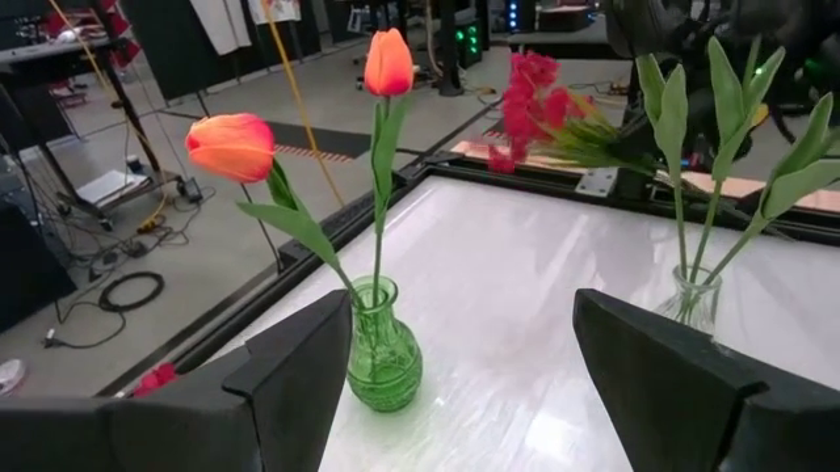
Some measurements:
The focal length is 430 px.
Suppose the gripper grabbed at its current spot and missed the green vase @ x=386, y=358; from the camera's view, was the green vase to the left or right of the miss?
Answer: left
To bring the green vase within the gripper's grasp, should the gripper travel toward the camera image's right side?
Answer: no
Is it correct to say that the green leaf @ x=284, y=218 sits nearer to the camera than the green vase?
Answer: yes
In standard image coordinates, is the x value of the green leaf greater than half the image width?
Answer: no
